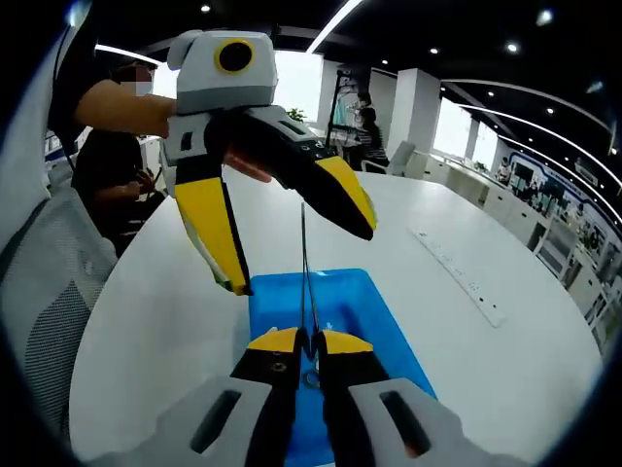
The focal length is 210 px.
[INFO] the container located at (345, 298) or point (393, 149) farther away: Point (393, 149).
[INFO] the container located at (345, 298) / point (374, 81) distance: 196.9 inches.
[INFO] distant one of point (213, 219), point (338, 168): Point (338, 168).
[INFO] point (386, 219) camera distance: 17.9 inches.
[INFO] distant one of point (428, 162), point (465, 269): Point (428, 162).
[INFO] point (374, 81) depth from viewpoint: 136.0 inches.
